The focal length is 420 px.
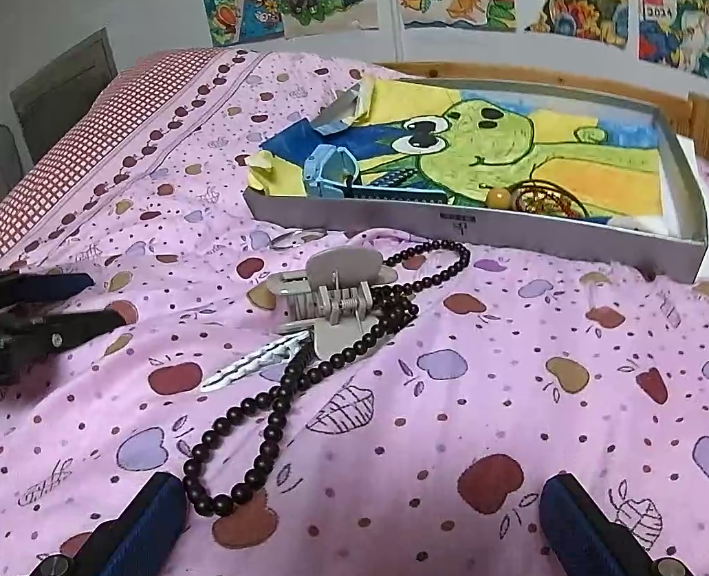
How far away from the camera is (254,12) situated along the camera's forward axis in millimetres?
956

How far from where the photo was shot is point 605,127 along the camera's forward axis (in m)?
0.359

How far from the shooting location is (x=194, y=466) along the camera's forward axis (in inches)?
4.25

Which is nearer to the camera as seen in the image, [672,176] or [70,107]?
[672,176]

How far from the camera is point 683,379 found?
134 mm

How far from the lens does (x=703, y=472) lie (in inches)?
3.73

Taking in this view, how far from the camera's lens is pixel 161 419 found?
134mm

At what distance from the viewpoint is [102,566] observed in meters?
0.058

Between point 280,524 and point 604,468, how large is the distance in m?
0.093

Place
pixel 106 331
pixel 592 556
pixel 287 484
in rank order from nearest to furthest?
pixel 592 556
pixel 287 484
pixel 106 331

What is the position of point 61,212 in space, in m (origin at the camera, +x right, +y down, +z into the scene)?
(-0.299, -0.091, 0.357)

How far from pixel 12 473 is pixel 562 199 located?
351 mm

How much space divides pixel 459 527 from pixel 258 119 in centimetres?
47.6

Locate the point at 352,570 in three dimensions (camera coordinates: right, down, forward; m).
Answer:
(-0.001, 0.062, 0.079)

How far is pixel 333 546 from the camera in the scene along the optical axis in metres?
0.084

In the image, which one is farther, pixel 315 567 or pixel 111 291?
pixel 111 291

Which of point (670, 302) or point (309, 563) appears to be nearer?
point (309, 563)

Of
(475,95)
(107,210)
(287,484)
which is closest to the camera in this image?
(287,484)

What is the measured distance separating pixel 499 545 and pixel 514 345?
87mm

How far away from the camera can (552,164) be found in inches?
13.04

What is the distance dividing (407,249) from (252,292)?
10.3 cm

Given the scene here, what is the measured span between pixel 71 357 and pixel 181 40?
128.5 centimetres

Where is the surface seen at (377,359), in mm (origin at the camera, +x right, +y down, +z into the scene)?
(8, 26, 151)
